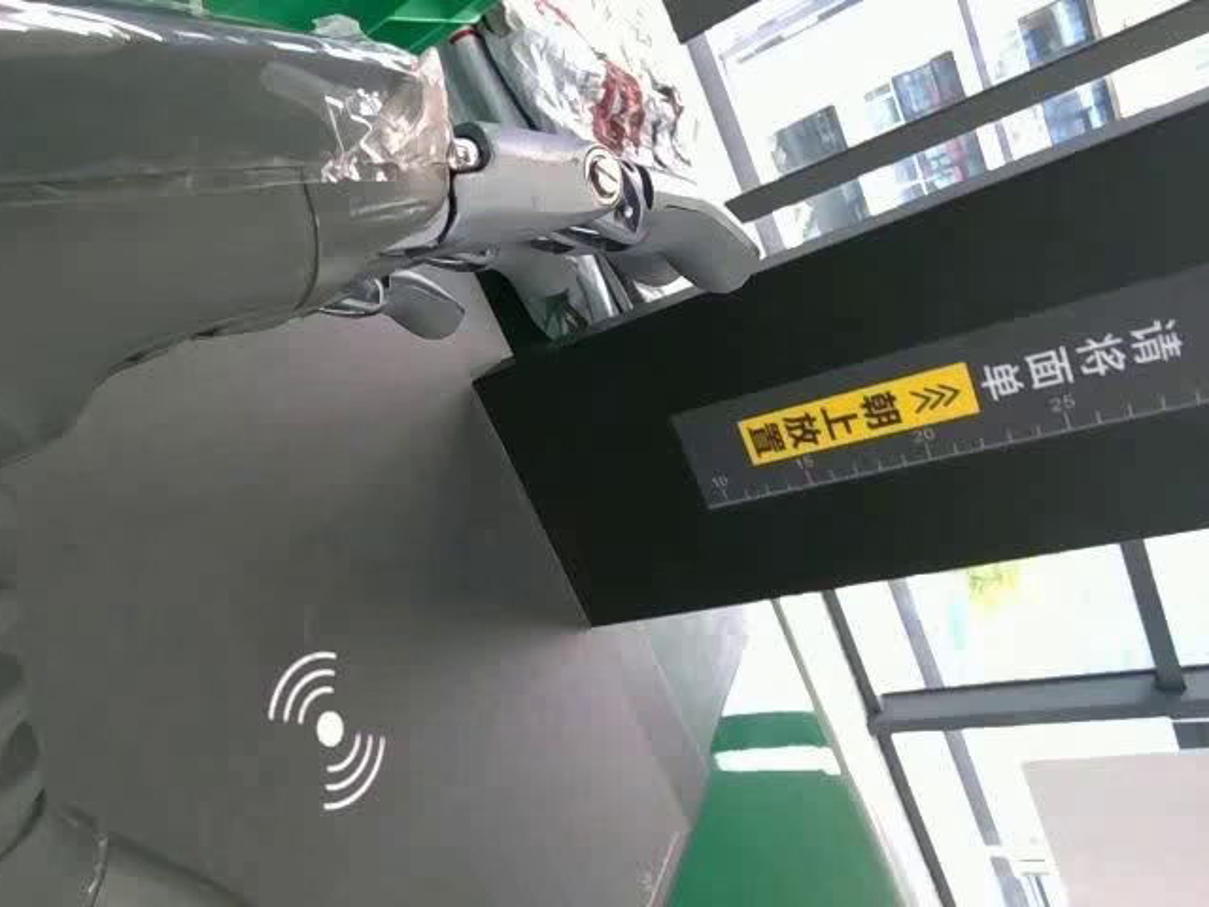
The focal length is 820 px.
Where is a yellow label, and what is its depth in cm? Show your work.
Position in the image: (926, 397)
Endpoints: (745, 444), (974, 387)
Size in the image = √((974 − 745)² + (444 − 387)²) = 236 px
Physical size ≈ 9.6 cm
Depth = focal length × physical size / size in the image = 820 × 9.6 / 236 = 33.4 cm
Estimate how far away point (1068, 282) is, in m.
0.291
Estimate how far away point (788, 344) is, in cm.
34.3
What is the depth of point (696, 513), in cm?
39.6
